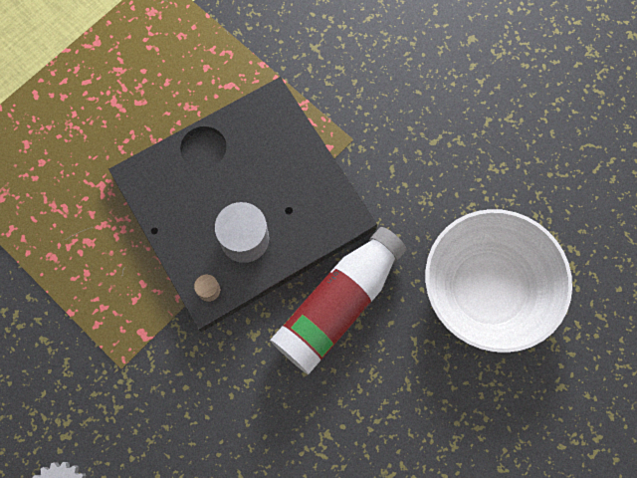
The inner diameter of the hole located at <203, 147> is 42 mm.
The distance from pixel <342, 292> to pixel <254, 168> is 143 mm.
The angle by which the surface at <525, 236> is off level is 58°.
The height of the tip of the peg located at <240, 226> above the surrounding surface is 36 mm.
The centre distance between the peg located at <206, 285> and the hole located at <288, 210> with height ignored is 98 mm.
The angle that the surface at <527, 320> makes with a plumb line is 47°.
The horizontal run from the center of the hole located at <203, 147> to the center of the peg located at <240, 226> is 95 mm.
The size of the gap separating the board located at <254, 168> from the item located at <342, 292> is 5 mm.
